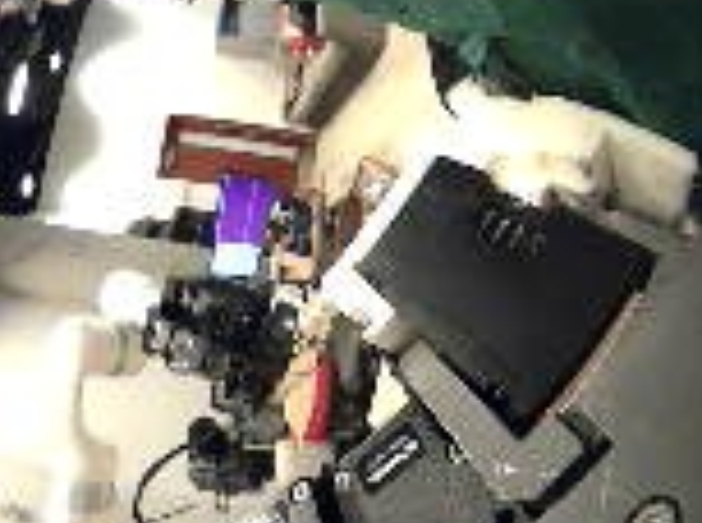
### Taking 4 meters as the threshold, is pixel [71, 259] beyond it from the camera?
no

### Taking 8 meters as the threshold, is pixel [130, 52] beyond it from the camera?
no

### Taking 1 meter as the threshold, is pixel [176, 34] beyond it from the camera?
yes

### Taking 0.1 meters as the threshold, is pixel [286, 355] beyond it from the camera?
yes

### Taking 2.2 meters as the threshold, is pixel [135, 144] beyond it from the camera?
yes

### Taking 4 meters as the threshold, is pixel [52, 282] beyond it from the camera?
no

